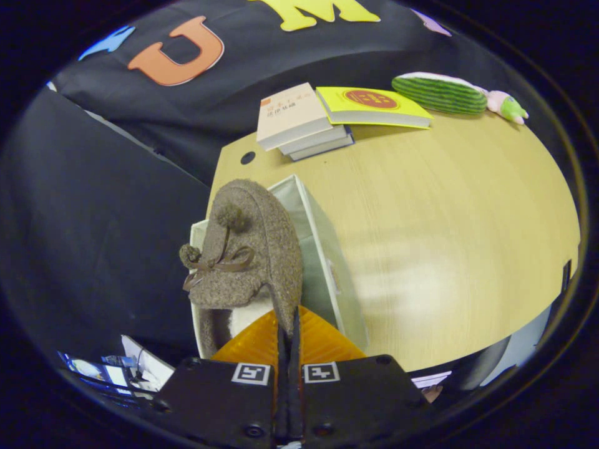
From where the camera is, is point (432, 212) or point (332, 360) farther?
point (432, 212)

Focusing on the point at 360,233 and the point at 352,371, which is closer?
the point at 352,371

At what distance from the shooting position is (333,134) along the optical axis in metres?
0.424

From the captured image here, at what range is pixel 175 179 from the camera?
812mm

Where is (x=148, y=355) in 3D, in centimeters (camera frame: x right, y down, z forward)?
(-54.8, 55.3, 43.5)

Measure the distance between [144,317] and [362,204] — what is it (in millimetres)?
1022

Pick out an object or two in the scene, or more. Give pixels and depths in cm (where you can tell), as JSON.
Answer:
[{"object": "yellow book", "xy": [374, 106], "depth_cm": 37.6}, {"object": "striped green plush toy", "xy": [452, 93]}]

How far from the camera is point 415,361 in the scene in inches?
8.76

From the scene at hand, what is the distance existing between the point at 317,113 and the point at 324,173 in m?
0.163

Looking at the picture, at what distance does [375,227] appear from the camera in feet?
1.191

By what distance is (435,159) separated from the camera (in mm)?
361

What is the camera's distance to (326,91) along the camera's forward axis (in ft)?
1.410

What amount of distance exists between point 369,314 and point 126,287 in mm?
916

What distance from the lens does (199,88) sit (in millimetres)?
505

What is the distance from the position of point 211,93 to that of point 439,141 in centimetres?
74.0

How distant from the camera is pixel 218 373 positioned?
0.057 metres

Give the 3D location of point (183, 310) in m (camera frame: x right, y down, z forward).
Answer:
(-0.581, 0.499, 0.827)
